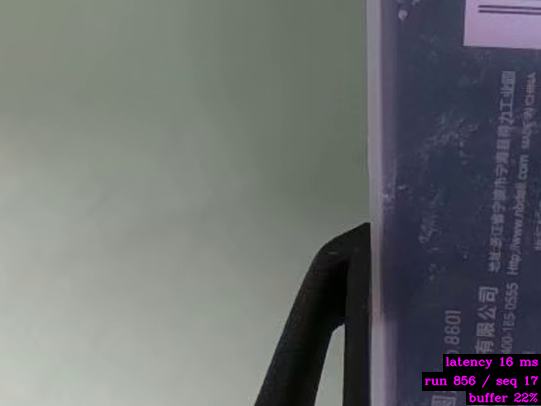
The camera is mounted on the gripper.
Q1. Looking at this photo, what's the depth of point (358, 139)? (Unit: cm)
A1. 14.8 cm

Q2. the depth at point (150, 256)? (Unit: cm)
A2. 17.4 cm

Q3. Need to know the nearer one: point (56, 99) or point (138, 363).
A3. point (56, 99)

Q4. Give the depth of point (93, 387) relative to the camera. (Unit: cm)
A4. 19.7 cm

